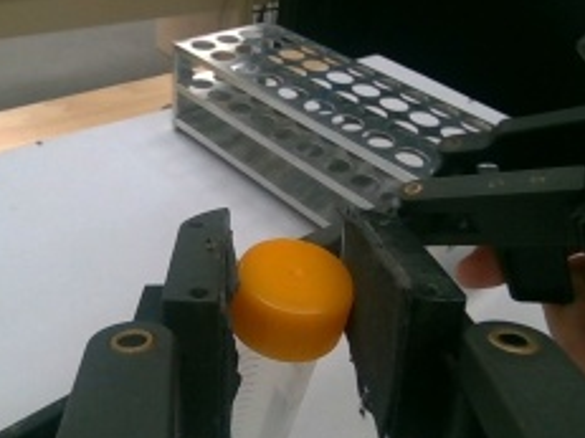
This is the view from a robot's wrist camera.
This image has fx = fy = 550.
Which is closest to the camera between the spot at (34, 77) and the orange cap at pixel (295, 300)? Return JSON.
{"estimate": "orange cap at pixel (295, 300)"}
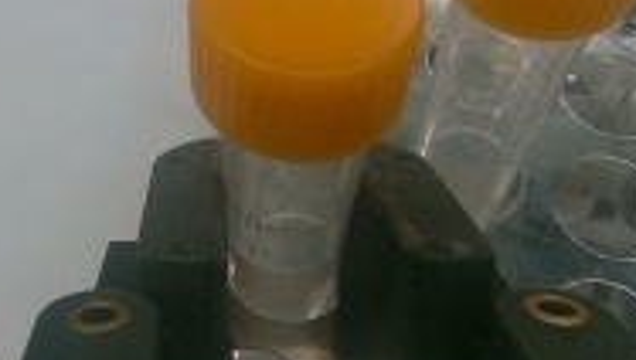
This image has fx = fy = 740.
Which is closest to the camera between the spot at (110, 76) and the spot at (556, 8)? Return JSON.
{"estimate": "spot at (556, 8)"}
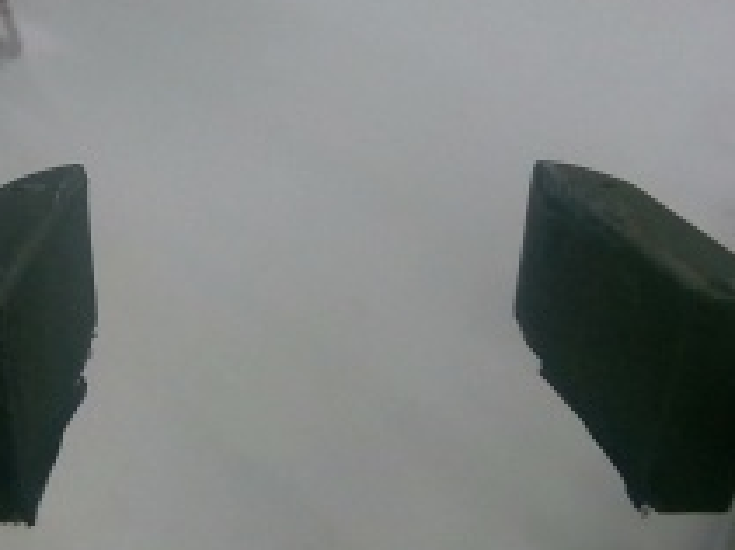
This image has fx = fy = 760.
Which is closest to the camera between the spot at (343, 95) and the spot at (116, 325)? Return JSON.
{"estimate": "spot at (116, 325)"}
